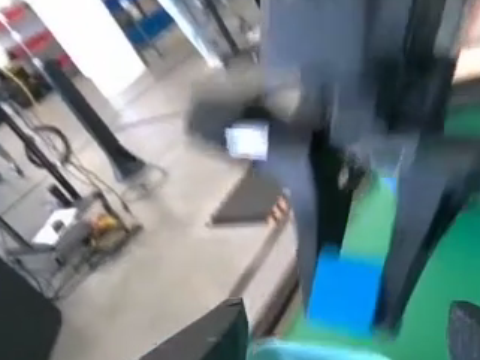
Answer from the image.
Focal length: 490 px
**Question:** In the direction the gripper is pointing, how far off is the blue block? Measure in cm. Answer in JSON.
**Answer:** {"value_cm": 9.3}

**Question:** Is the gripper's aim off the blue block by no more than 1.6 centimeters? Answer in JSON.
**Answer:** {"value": false}

